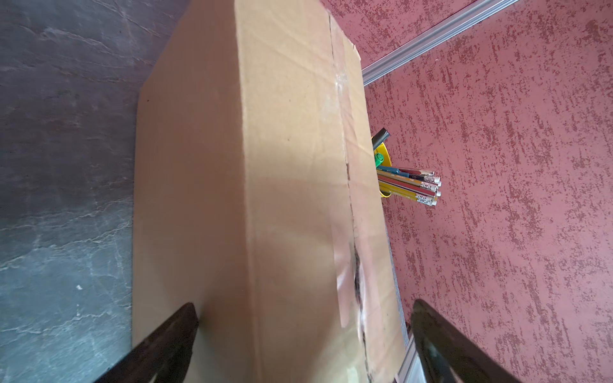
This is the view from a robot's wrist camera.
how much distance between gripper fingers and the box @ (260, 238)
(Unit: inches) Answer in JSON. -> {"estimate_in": 1.5}
